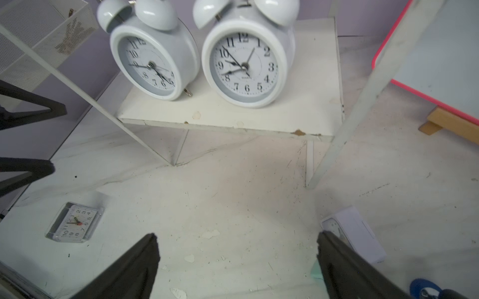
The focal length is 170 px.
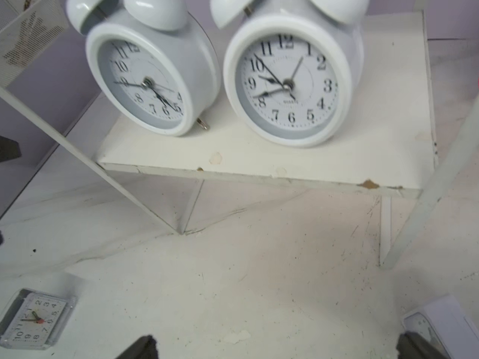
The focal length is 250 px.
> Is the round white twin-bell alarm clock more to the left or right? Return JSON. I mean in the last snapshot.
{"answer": "left"}
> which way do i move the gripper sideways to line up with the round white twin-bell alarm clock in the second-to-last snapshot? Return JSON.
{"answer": "left"}
